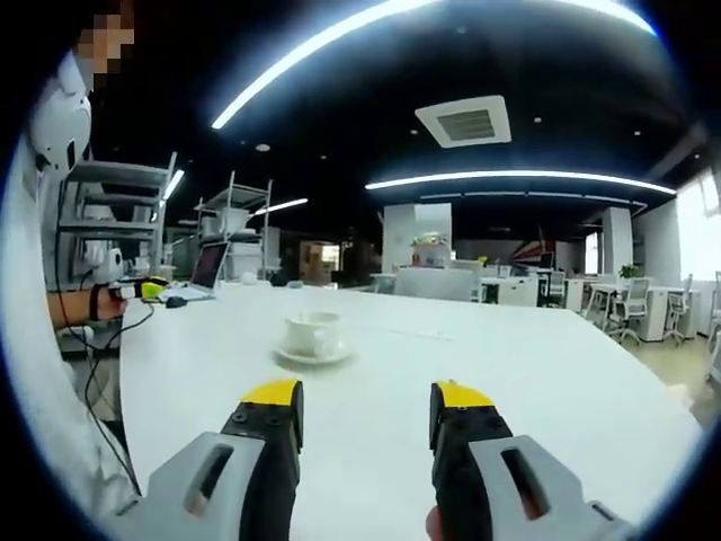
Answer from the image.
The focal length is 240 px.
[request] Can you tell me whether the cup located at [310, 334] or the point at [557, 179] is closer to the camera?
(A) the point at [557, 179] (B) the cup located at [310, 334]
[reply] B
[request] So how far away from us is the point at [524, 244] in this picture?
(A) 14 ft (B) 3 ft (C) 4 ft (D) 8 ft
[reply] A
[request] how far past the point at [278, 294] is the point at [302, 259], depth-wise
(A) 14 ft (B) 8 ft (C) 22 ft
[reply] A
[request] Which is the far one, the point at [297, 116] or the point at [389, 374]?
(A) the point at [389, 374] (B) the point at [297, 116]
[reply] B
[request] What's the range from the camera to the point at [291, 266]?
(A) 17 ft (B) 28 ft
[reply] A
